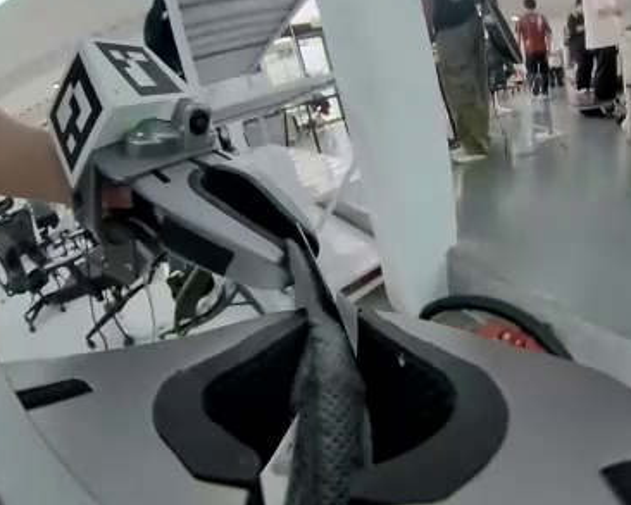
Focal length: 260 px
depth from camera for point [269, 152]
I need it in centimeters. A rough figure will do.
Answer:
roughly 210 cm
Hey, which is nearer the camera, the white pillar or point [462, 31]?
Answer:
the white pillar
Estimate depth: point [200, 259]. I need it in centimeters. A rough figure will do.
Answer:
roughly 14 cm
